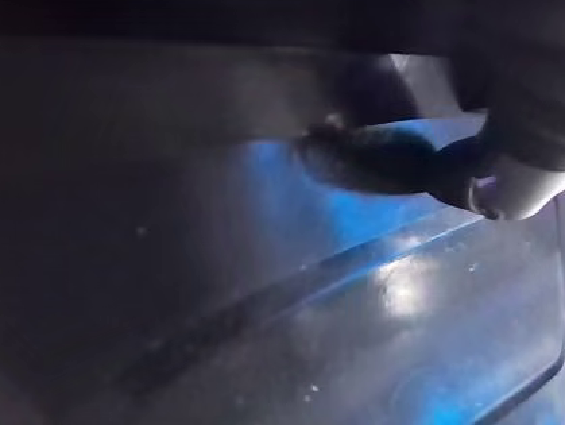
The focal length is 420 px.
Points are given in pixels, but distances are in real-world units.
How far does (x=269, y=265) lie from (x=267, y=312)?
0.011 metres

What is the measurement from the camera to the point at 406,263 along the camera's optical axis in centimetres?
11.7

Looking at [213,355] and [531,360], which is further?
[531,360]

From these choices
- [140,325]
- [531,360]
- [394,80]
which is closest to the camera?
[140,325]

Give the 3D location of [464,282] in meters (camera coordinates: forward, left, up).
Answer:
(0.130, -0.058, -0.022)

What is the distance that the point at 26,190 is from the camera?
7.6 centimetres

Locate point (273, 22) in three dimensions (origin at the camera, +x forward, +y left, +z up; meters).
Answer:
(0.080, 0.002, 0.035)

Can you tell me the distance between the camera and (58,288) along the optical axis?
3.03 inches

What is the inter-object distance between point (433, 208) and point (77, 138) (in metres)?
0.094

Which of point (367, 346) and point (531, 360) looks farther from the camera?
point (531, 360)

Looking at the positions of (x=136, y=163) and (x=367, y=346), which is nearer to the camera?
(x=136, y=163)

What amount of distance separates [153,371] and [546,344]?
15.2 centimetres

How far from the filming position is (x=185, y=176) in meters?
0.088

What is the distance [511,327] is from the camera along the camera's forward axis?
146 millimetres

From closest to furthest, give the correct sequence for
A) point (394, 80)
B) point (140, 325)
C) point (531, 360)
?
point (140, 325)
point (394, 80)
point (531, 360)

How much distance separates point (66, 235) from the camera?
79mm

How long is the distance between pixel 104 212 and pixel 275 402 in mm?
54

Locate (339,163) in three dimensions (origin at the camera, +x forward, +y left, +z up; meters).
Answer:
(0.106, -0.014, 0.012)

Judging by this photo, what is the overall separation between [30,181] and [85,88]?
0.020m

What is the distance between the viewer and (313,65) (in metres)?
0.092

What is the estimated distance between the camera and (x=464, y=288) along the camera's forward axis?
130mm

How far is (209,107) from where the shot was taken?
9.0 centimetres
